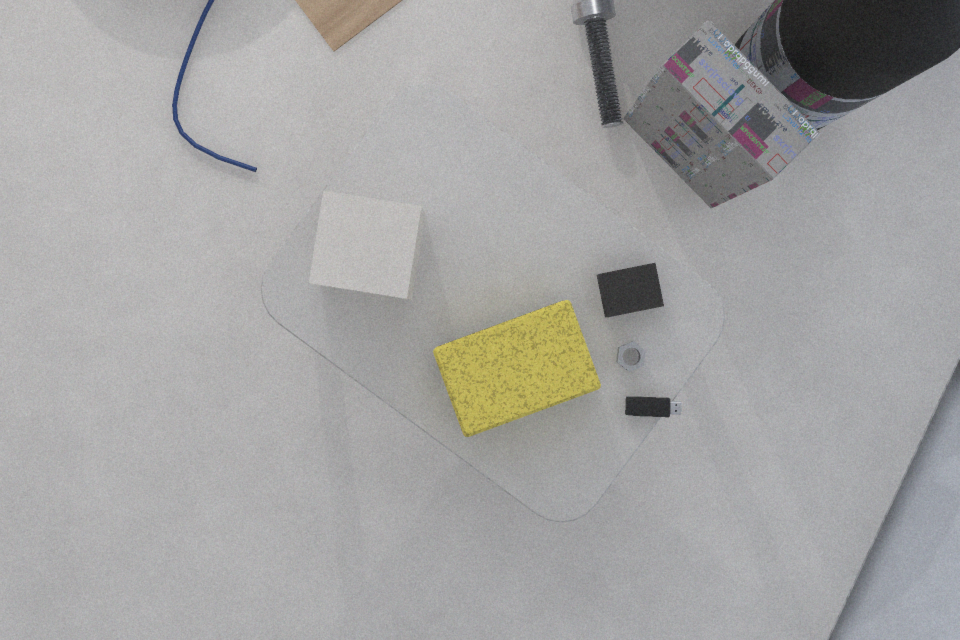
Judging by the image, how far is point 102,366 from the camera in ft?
2.839

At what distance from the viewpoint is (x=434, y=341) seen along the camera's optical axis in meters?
0.743

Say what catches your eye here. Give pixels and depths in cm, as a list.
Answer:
- sponge (516, 368): 70.8 cm
- box (718, 119): 68.1 cm

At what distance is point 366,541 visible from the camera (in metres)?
0.866

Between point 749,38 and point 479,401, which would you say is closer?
point 479,401

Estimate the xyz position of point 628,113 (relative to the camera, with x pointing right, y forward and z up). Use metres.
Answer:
(0.103, 0.837, 0.143)

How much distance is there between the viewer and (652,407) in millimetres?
736

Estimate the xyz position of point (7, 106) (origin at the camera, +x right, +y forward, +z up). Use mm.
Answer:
(-338, 865, 153)

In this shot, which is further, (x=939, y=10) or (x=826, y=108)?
(x=826, y=108)

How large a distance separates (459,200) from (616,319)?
12.1 cm

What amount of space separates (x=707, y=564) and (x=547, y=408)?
8.29 inches

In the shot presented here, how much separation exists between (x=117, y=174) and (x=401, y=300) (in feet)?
0.855

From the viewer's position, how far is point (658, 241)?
86.5 cm

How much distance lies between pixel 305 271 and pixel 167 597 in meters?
0.284

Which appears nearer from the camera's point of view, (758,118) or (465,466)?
(758,118)

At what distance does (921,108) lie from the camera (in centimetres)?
86.5

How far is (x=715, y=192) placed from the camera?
0.815 m

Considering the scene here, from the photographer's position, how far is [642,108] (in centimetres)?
79.4
